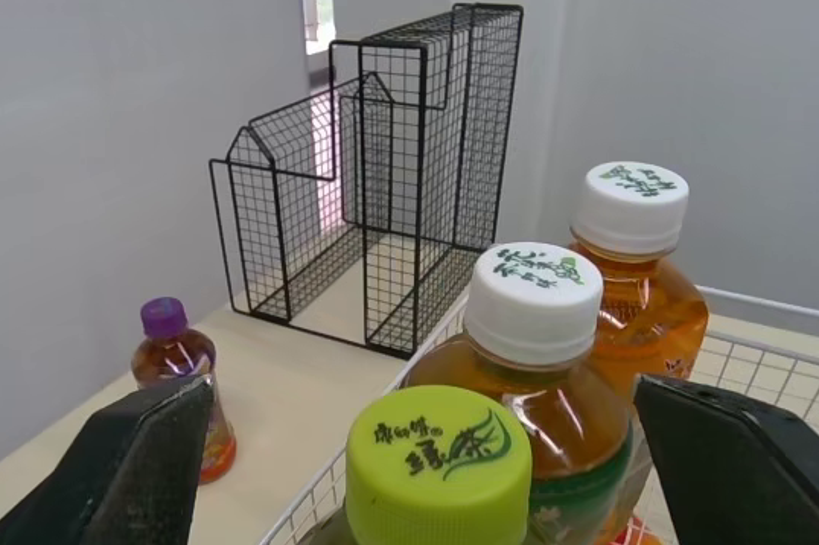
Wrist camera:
What's the distance from my viewpoint to the lime cap @ <437, 457>? -> 8.9 centimeters
open gripper how much for the white bottle cap @ <535, 293>? -> 2.9 centimeters
I'm wondering how far the lime cap @ <437, 457> is from the white bottle cap @ <535, 293>. -> 5.7 centimeters
